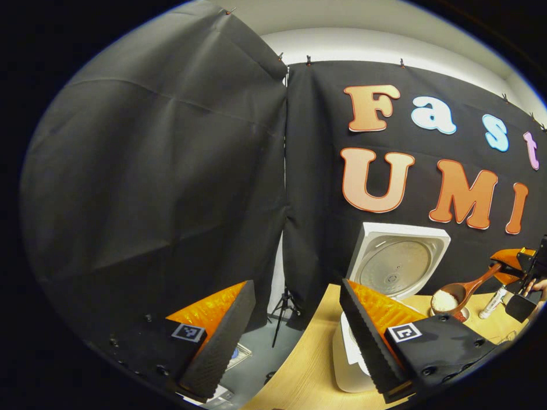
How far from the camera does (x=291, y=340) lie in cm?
104.1

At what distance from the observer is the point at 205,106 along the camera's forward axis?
43.0 cm

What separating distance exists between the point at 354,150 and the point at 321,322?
0.817m

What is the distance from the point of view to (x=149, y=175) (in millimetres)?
326

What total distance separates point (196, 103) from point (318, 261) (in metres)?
1.010

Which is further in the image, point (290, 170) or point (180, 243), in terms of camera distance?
point (290, 170)

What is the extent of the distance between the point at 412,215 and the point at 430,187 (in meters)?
0.167

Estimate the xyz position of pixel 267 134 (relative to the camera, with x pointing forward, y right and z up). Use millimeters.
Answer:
(765, -31, 353)

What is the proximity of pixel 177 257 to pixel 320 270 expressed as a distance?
825 millimetres

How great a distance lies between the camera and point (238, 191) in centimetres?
64.2

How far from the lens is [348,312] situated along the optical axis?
108 millimetres

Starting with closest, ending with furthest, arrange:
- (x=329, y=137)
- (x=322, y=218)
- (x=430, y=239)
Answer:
(x=430, y=239) < (x=329, y=137) < (x=322, y=218)

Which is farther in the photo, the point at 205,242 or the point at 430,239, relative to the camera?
the point at 205,242

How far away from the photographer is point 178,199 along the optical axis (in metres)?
0.406

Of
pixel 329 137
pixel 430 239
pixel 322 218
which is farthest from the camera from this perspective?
pixel 322 218

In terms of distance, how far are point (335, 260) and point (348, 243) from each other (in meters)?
0.143

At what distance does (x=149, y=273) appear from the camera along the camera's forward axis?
0.336 m

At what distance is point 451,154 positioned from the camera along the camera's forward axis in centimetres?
50.3

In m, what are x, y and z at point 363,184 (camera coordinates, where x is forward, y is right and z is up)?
(0.762, 0.402, 0.109)

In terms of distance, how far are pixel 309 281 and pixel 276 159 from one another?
80.1cm

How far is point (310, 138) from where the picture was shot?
87.8cm

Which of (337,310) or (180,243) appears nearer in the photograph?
(180,243)

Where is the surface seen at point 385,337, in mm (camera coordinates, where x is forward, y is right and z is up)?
(56, 52, -75)
